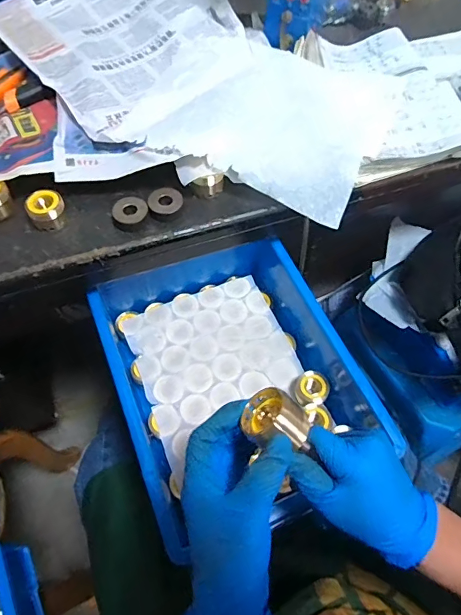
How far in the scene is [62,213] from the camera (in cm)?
47.8

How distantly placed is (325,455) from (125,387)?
0.240 m

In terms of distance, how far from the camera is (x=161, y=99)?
51.1cm

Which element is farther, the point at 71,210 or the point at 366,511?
the point at 71,210

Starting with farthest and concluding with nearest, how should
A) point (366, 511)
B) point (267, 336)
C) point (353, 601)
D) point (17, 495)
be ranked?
point (17, 495), point (267, 336), point (353, 601), point (366, 511)

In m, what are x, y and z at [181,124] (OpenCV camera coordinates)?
(-0.057, -0.214, 0.483)

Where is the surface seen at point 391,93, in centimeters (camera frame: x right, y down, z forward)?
(22.2, -29.5, 57.5)

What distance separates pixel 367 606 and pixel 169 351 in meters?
0.358

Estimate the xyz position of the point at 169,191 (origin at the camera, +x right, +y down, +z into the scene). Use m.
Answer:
(-0.072, -0.136, 0.489)

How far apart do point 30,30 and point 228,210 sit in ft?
1.261

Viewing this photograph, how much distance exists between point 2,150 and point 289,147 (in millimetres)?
341

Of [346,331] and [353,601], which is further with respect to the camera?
[346,331]

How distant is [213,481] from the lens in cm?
29.4

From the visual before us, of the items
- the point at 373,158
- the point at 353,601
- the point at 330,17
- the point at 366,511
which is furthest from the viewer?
the point at 330,17

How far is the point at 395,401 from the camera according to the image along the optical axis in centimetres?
76.5

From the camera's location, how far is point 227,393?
1.814ft

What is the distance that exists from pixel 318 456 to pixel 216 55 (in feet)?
1.615

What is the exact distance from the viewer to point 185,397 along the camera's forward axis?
0.547 metres

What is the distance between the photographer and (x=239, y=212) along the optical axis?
0.495 m

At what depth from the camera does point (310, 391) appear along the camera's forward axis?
540mm

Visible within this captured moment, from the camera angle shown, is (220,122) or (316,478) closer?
(316,478)

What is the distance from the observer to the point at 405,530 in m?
0.304

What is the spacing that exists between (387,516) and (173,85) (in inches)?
20.24
